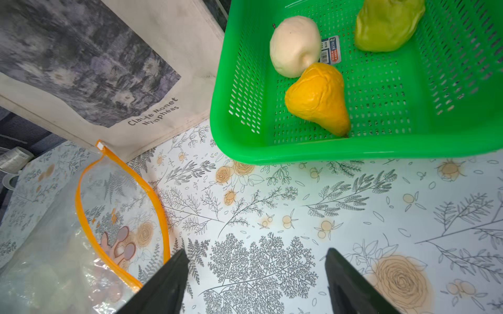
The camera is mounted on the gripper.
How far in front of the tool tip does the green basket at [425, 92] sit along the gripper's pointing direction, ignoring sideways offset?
Estimated 0.157 meters.
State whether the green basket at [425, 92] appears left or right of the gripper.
Hmm, right.
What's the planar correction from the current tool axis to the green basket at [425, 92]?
You'd move 0.200 meters right and 0.060 meters up.
